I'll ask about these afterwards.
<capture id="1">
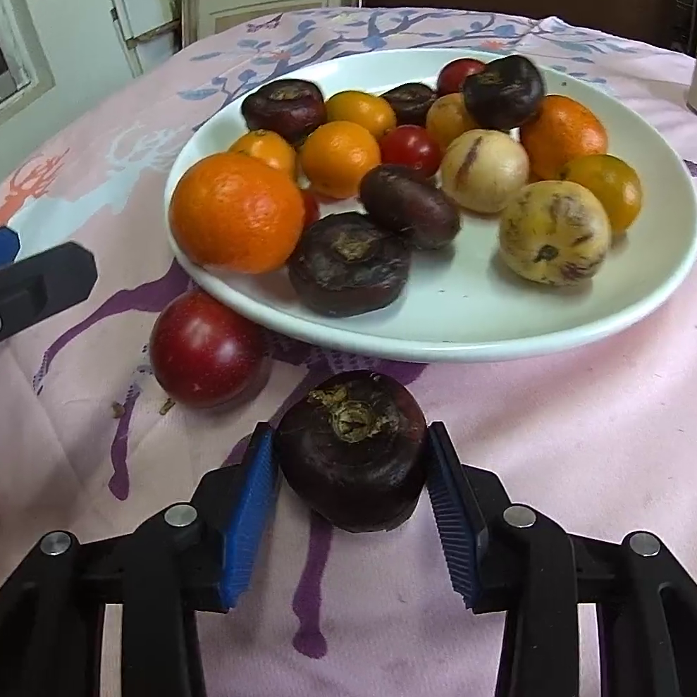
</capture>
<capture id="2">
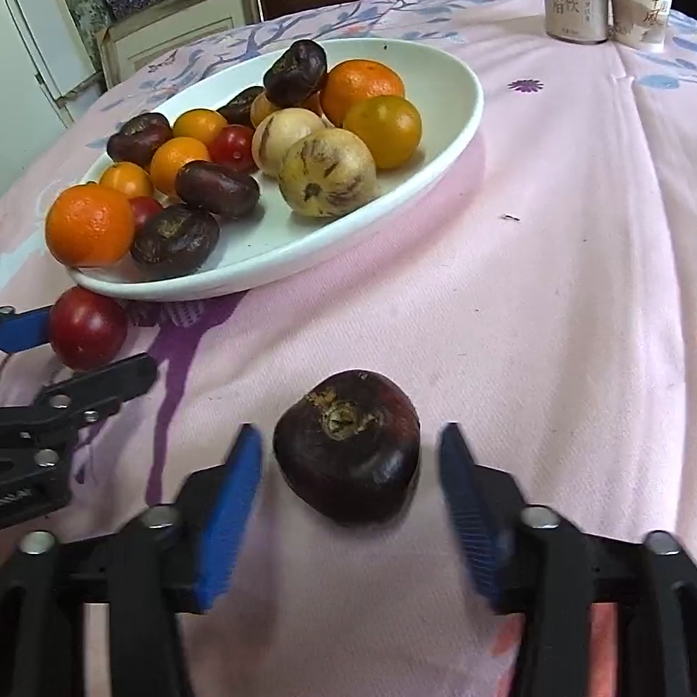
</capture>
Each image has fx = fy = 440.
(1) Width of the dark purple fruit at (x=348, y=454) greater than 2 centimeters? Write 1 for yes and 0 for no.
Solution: 1
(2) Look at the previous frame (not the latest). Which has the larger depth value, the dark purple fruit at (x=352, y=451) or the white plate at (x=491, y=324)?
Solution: The white plate lies farther out.
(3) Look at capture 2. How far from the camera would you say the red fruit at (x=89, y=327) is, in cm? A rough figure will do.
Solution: Roughly 16 centimeters.
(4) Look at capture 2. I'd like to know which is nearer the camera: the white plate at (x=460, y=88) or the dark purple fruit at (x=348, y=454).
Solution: Closer: the dark purple fruit
